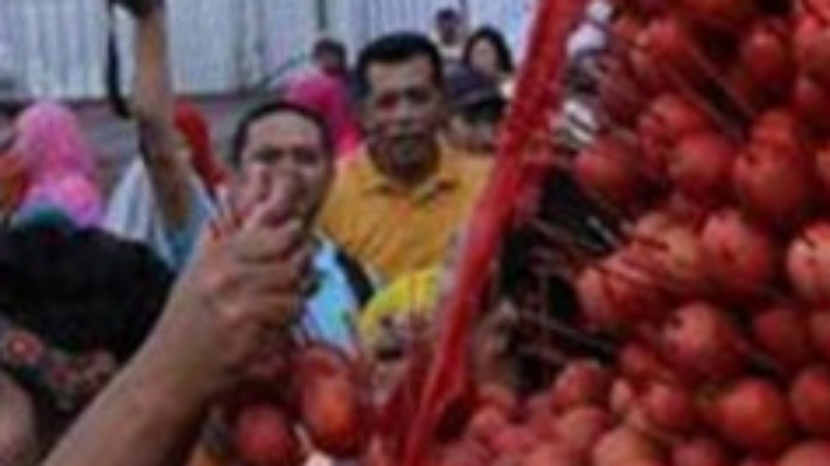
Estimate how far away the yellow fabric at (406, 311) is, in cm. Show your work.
Endpoints: (437, 268), (364, 353)
Physical size ≈ 12.6 cm
Size in pixels = √((437 − 364)² + (353 − 268)²) = 112 px
Focal length ≈ 2610 px
Depth = focal length × physical size / size in pixels = 2610 × 12.6 / 112 = 293.6 cm
